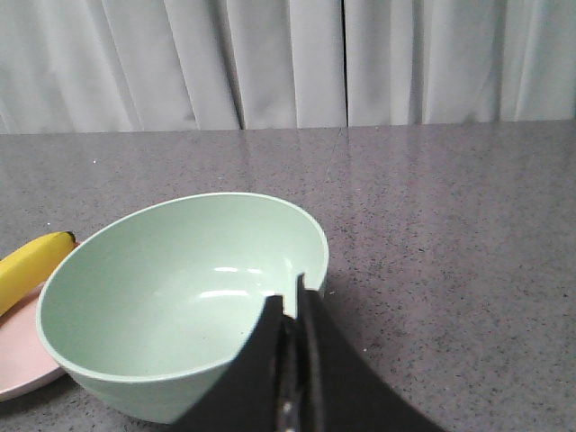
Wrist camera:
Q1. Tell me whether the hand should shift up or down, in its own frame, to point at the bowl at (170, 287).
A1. Down

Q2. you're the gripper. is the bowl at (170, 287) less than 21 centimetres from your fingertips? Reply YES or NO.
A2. NO

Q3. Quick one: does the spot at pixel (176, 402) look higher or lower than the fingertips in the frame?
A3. Lower

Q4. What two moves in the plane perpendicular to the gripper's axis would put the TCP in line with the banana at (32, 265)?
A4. Left by 25.3 centimetres, then down by 13.8 centimetres

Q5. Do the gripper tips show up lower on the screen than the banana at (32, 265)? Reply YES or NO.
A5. YES

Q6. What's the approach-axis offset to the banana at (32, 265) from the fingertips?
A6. Around 29.1 centimetres

